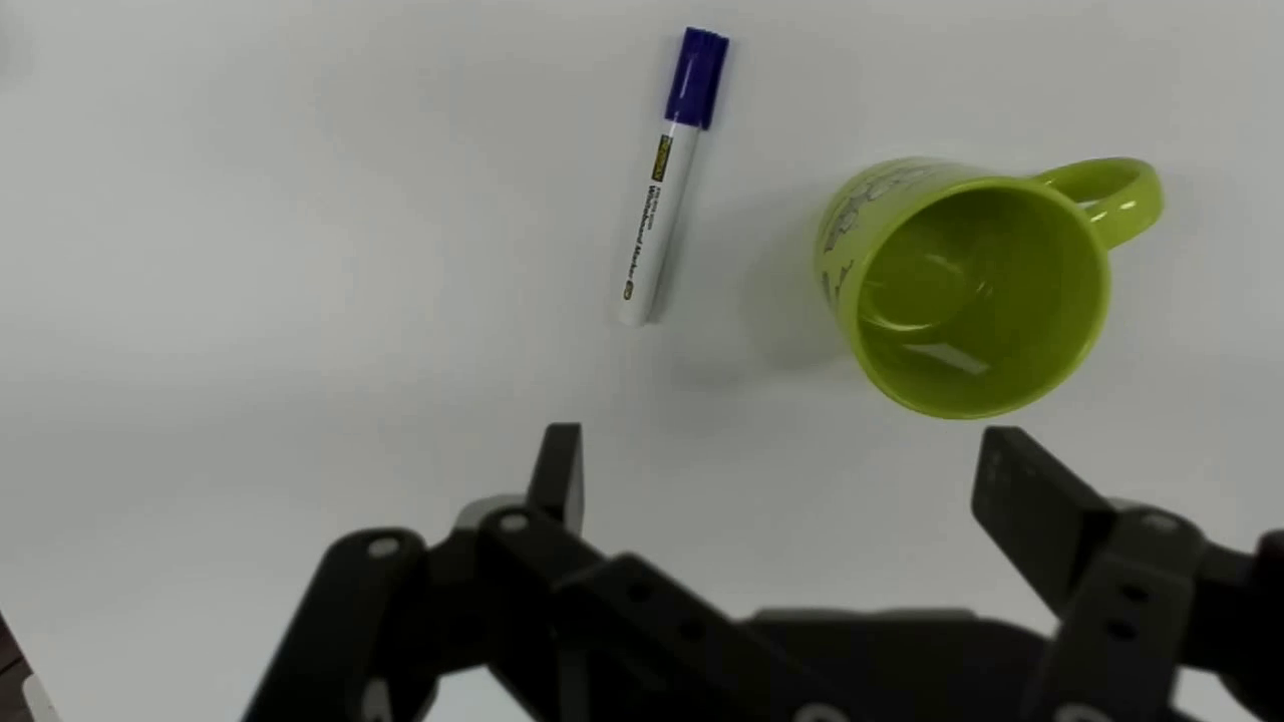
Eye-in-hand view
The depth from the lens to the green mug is 13.1 in.
